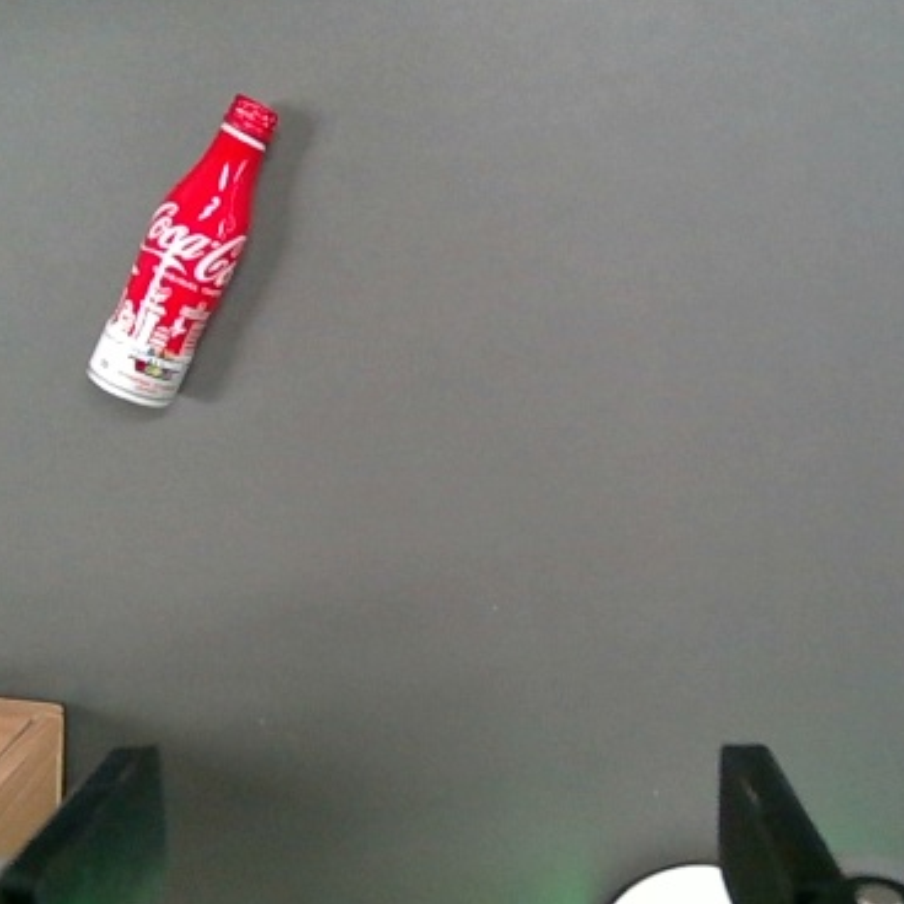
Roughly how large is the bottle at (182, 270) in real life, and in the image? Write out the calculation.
Physical size ~ 19.6 cm
Edges: (126, 400), (255, 102)
Size in the image = sqrt((255 - 126)**2 + (400 - 102)**2) = 325 px
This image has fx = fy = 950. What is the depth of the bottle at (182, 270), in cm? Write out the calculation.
Depth = focal length * physical size / size in the image = 950 * 19.6 / 325 = 57.3 cm
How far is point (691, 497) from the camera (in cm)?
63.8
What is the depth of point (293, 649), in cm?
64.4
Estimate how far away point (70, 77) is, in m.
0.567
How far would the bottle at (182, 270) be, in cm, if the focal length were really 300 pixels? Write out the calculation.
Depth = focal length * physical size / size in the image = 300 * 19.6 / 325 = 18.1 cm
